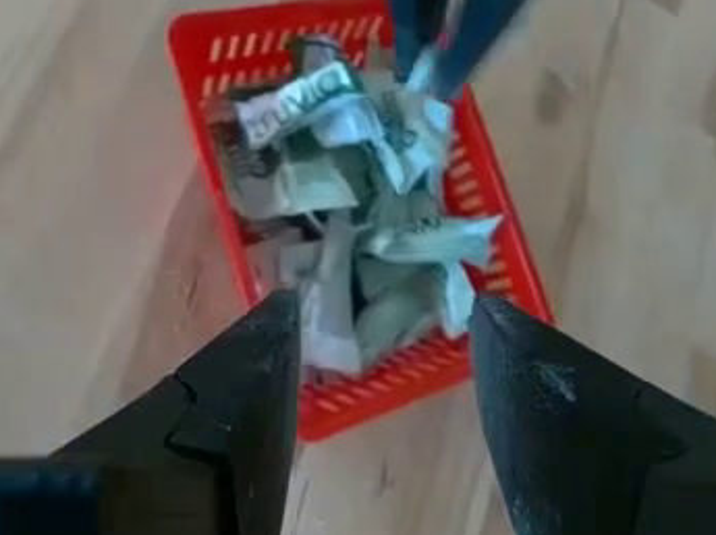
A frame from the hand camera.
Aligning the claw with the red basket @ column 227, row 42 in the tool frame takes 52 mm to the left and 30 mm up.
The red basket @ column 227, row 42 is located 175 mm from the end effector's fingertips.
